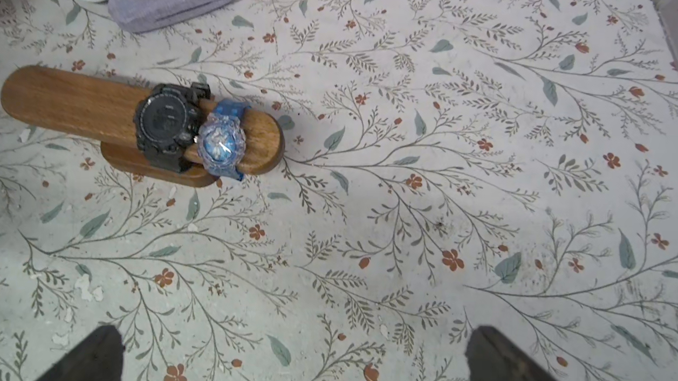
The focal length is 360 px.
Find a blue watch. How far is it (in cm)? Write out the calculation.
Pixel: (220, 137)
Opposite edges: (198, 136), (245, 141)
Size in the image = sqrt((245 - 198)^2 + (141 - 136)^2) = 47 px
Real size ≈ 3.7 cm
Depth = focal length * real size / size in the image = 360 * 3.7 / 47 = 28.3 cm
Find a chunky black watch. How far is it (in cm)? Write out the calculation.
Pixel: (169, 116)
Opposite edges: (155, 166), (178, 85)
Size in the image = sqrt((178 - 155)^2 + (166 - 85)^2) = 84 px
Real size ≈ 6.5 cm
Depth = focal length * real size / size in the image = 360 * 6.5 / 84 = 27.9 cm
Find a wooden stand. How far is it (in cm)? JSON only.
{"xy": [61, 101], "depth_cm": 31.6}
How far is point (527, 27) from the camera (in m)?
0.470
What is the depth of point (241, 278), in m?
0.322
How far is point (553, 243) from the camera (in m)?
0.336
